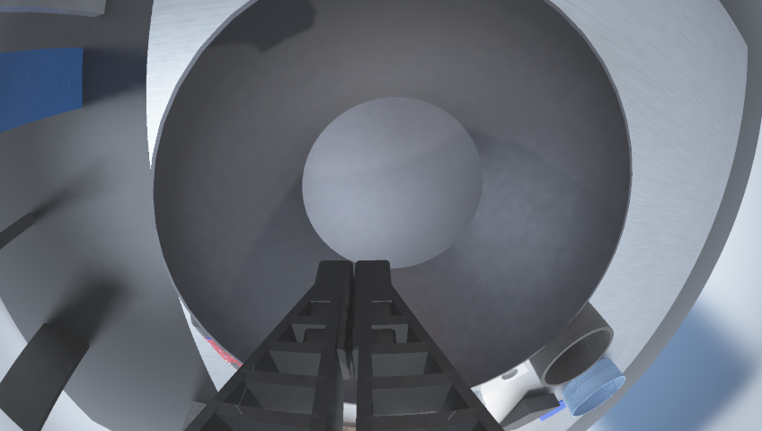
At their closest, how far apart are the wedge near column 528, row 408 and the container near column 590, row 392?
2.2 cm
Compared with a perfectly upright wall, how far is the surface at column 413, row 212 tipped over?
90°
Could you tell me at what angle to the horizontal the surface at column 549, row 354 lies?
90°
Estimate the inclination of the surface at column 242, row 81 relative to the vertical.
28°
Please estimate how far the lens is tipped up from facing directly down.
26°
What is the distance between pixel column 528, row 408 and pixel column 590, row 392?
10.8 cm
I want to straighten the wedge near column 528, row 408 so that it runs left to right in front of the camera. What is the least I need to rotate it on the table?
79°
